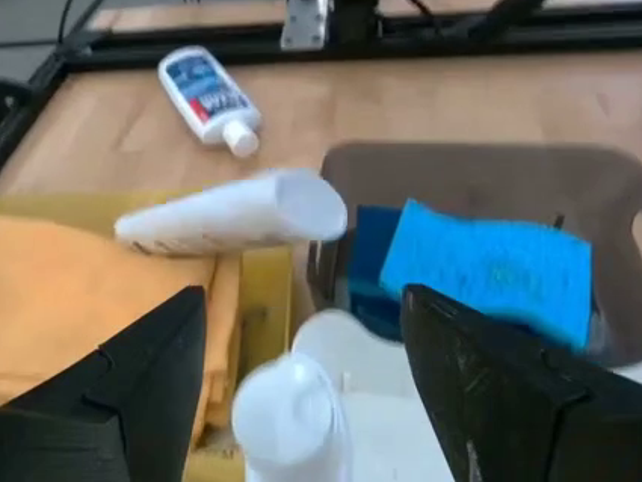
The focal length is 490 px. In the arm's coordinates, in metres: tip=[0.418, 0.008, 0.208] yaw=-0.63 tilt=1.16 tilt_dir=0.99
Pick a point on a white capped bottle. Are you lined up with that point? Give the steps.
White capped bottle: pixel (286, 407)
Spot straight below the gripper: (305, 357)
Gap right in the picture ≈ -0.006 m
Gap up in the picture ≈ -0.013 m
Picture right, in the arm's axes = (cos(yaw), sin(yaw)) = (cos(-0.63), sin(-0.63)) = (0.808, -0.589)
Picture up, in the arm's axes = (-sin(yaw), cos(yaw)) = (0.589, 0.808)
Move = gap right × picture right + gap up × picture up = -0.006 × (0.808, -0.589) + (-0.013) × (0.589, 0.808) = (-0.013, -0.007) m
New position = tip + move = (0.418, 0.008) + (-0.013, -0.007) = (0.405, 0.001) m
Distance to move = √((-0.013)² + (-0.007)²) = 0.015 m
Lined up (within 0.02 m)? 0.015 < 0.02, so yes
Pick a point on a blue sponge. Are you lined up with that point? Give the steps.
Blue sponge: pixel (493, 265)
Spot straight below the gripper: (305, 357)
Gap right in the picture ≈ 0.104 m
Gap up in the picture ≈ 0.105 m
Picture right, in the arm's axes = (cos(yaw), sin(yaw)) = (cos(-0.63), sin(-0.63)) = (0.808, -0.589)
Picture up, in the arm's axes = (-sin(yaw), cos(yaw)) = (0.589, 0.808)
Move = gap right × picture right + gap up × picture up = 0.104 × (0.808, -0.589) + 0.105 × (0.589, 0.808) = (0.146, 0.024) m
New position = tip + move = (0.418, 0.008) + (0.146, 0.024) = (0.564, 0.032) m
Distance to move = √(0.146² + 0.024²) = 0.148 m
Lined up (within 0.02 m)? 0.148 ≥ 0.02, so no
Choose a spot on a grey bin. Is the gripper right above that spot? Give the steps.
Grey bin: pixel (614, 197)
Spot straight below the gripper: (305, 357)
Gap right in the picture ≈ 0.202 m
Gap up in the picture ≈ 0.162 m
Picture right, in the arm's axes = (cos(yaw), sin(yaw)) = (cos(-0.63), sin(-0.63)) = (0.808, -0.589)
Picture up, in the arm's axes = (-sin(yaw), cos(yaw)) = (0.589, 0.808)
Move = gap right × picture right + gap up × picture up = 0.202 × (0.808, -0.589) + 0.162 × (0.589, 0.808) = (0.259, 0.012) m
New position = tip + move = (0.418, 0.008) + (0.259, 0.012) = (0.677, 0.020) m
Distance to move = √(0.259² + 0.012²) = 0.259 m
Lined up (within 0.02 m)? 0.259 ≥ 0.02, so no
